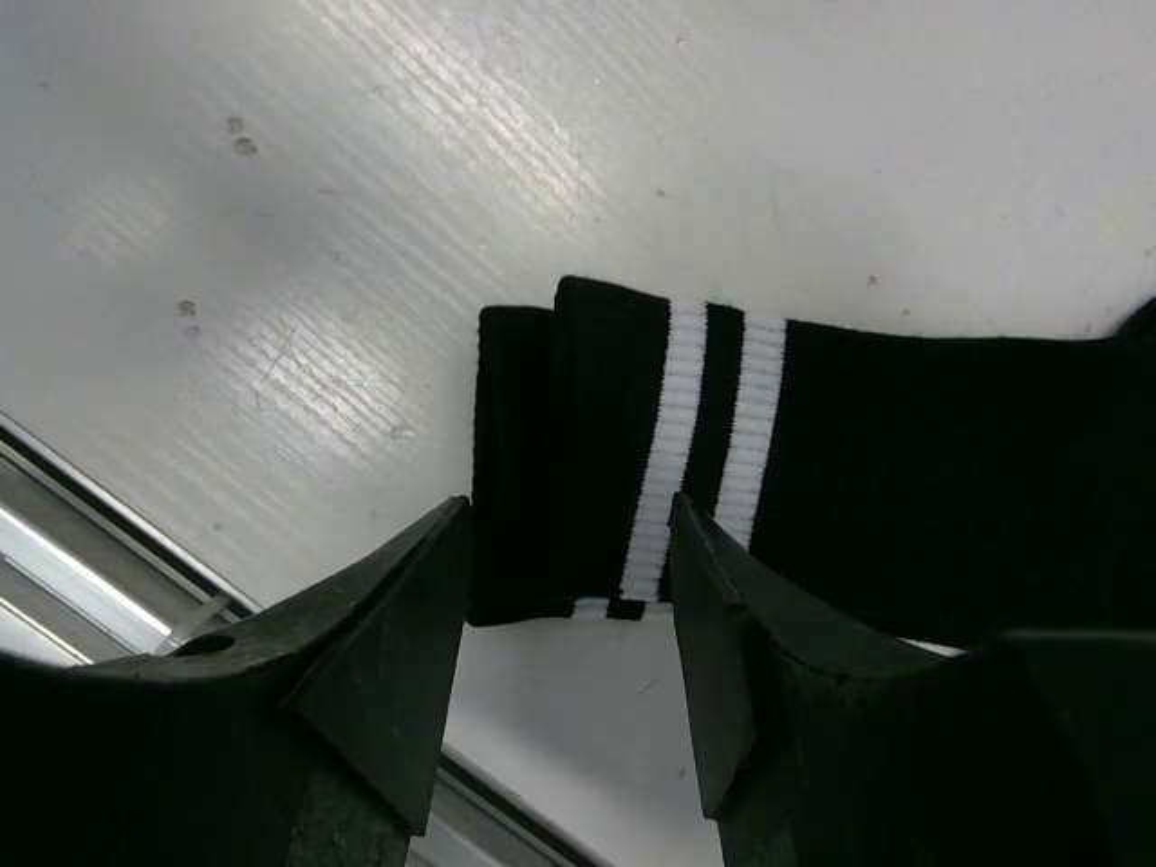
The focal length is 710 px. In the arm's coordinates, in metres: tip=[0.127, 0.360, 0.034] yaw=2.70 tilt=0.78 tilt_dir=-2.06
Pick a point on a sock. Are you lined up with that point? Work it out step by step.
Sock: pixel (952, 488)
Spot straight below the gripper: (566, 504)
Gap right in the picture ≈ 0.097 m
Gap up in the picture ≈ 0.001 m
Picture right, in the arm's axes = (cos(yaw), sin(yaw)) = (cos(2.70), sin(2.70)) = (-0.904, 0.427)
Picture up, in the arm's axes = (-sin(yaw), cos(yaw)) = (-0.427, -0.904)
Move = gap right × picture right + gap up × picture up = 0.097 × (-0.904, 0.427) + 0.001 × (-0.427, -0.904) = (-0.088, 0.041) m
Goal = tip + move = (0.127, 0.360) + (-0.088, 0.041) = (0.039, 0.401) m
Distance to move = √((-0.088)² + 0.041²) = 0.097 m
Lined up (within 0.02 m)? 0.097 ≥ 0.02, so no
